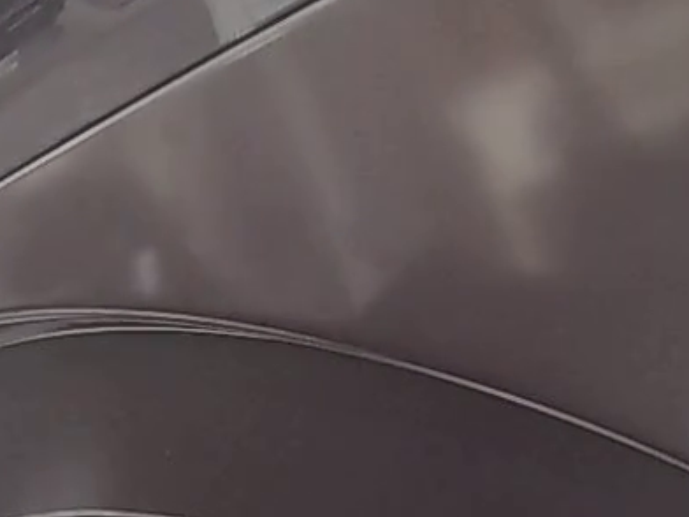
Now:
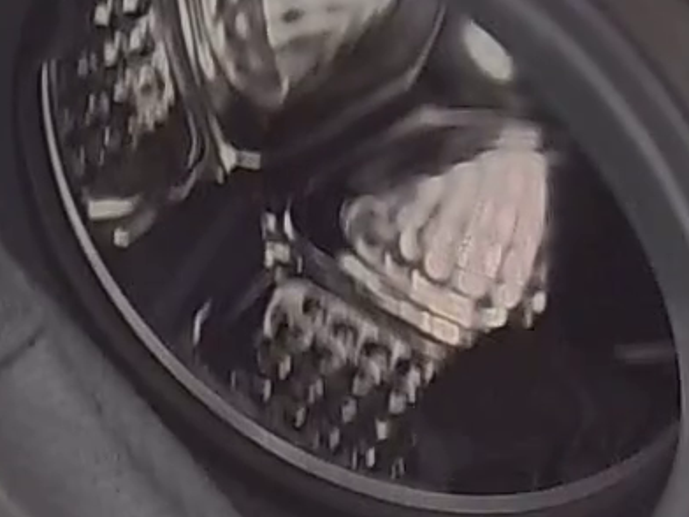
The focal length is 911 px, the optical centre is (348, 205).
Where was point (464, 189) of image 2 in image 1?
out of view
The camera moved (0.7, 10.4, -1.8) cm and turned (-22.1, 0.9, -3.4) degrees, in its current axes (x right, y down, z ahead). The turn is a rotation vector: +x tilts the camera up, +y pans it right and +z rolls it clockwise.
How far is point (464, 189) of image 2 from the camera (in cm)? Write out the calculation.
Same point in image 1: out of view, so can't triangulate
Depth by eye: about 59.8 cm
